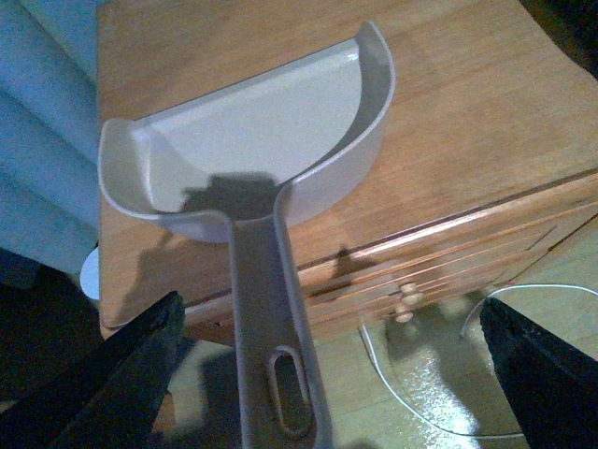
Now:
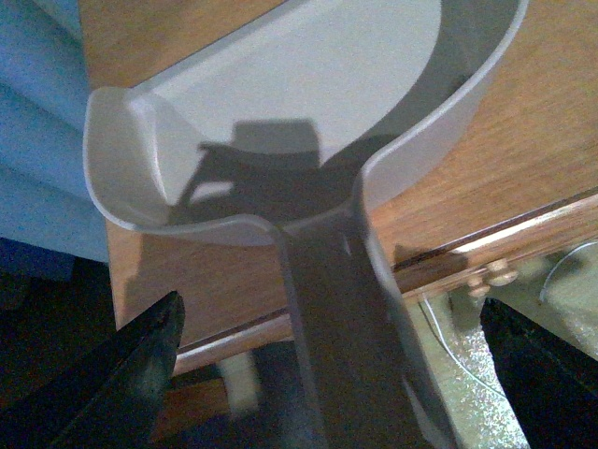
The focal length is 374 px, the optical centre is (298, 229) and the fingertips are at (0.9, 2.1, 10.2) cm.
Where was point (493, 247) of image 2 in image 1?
[380, 253]
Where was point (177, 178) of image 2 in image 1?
[162, 189]
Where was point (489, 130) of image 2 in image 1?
[381, 178]
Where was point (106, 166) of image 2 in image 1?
[113, 172]
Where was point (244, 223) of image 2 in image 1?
[209, 215]
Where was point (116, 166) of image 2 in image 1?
[120, 173]
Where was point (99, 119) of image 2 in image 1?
[110, 140]
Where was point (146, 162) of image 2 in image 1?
[141, 174]
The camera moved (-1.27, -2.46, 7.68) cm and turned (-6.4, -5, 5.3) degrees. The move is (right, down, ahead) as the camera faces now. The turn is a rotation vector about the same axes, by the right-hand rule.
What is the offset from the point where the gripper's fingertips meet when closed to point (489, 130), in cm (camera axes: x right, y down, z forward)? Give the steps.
Match in image 1: (381, 178)
Lens distortion: small
Corrected for the turn = (381, 178) rotated by (6.4, 5, -5.3) degrees = (411, 123)
Disparity in x = 411 - 489 = -78 px
Pixels from centre = 411 - 298 = 113 px
Depth = (focal length × move right - pixels from centre × move ahead) / disparity = (374 × (-1.27) - 113 × 7.68) / (-78) = (-474.98 - 867.84) / (-78) = -1342.82 / (-78) = 17.2 cm
Right of the camera = (x - centre x) × depth / focal length = (489 - 298) × 17.2 / 374 = 8.8 cm
Down from the camera = (y - centre y) × depth / focal length = (130 - 229) × 17.2 / 374 = -4.6 cm
From the fingertips = (right, down, depth) - fingertips = (8.8, -4.6, 17.2) - (0.9, 2.1, 10.2) = (7.9, -6.7, 7.0) cm
Between the fingers? no
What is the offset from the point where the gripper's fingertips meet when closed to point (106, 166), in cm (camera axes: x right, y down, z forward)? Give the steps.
Match in image 1: (113, 172)
Lens distortion: small
Corrected for the turn = (113, 172) rotated by (6.4, 5, -5.3) degrees = (143, 147)
Disparity in x = 143 - 106 = 37 px
Pixels from centre = 143 - 298 = -155 px
Depth = (focal length × move right - pixels from centre × move ahead) / disparity = (374 × (-1.27) - (-155) × 7.68) / 37 = (-474.98 - (-1190.4)) / 37 = 715.42 / 37 = 19.3 cm
Right of the camera = (x - centre x) × depth / focal length = (106 - 298) × 19.3 / 374 = -9.9 cm
Down from the camera = (y - centre y) × depth / focal length = (166 - 229) × 19.3 / 374 = -3.3 cm
From the fingertips = (right, down, depth) - fingertips = (-9.9, -3.3, 19.3) - (0.9, 2.1, 10.2) = (-10.8, -5.4, 9.1) cm
Between the fingers? no
